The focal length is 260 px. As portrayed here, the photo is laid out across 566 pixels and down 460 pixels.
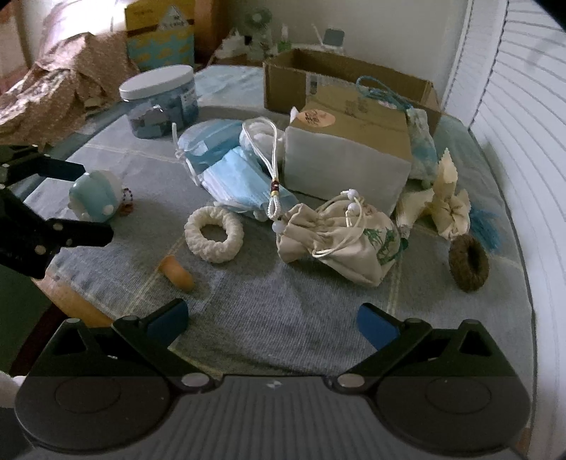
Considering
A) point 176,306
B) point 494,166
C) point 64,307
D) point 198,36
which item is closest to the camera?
point 176,306

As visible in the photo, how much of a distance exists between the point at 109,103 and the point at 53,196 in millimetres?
559

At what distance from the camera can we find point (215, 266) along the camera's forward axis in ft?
0.565

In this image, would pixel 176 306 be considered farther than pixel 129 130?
No

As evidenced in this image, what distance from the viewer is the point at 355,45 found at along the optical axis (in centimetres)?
75.1

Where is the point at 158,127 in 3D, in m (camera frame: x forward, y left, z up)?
(0.280, 0.141, 0.141)

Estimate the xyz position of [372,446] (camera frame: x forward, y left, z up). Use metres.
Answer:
(0.034, -0.018, -0.036)

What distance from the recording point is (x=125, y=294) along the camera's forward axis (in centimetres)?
15.6

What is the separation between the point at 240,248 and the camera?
6.80 inches

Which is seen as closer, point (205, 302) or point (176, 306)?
point (176, 306)

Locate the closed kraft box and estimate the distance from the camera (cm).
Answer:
(357, 141), 16.9 cm

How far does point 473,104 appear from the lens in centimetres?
38.4

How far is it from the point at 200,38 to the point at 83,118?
1.690ft

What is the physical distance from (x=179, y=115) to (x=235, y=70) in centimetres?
27.9

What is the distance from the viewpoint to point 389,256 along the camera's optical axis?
158 millimetres

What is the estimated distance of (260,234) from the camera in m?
0.189

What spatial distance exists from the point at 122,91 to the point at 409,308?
364mm

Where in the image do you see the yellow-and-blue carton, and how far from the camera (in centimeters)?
(161, 34), 62.3 centimeters

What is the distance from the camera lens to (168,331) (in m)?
0.108
